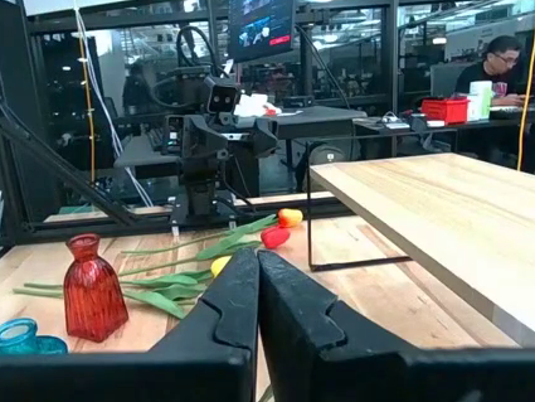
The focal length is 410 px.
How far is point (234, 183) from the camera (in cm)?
130.0
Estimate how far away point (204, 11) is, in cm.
361.7
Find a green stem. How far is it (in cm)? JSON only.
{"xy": [208, 237], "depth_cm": 73.4}
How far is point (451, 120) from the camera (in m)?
2.321
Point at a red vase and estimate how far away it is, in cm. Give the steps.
Location: (96, 314)
Opposite edges: (91, 235), (98, 342)
Span in pixels = sqrt((98 - 91)^2 + (342 - 235)^2) = 107 px
Actual span ≈ 11.7 cm
Depth = focal length * actual span / span in pixels = 410 * 11.7 / 107 = 44.8 cm
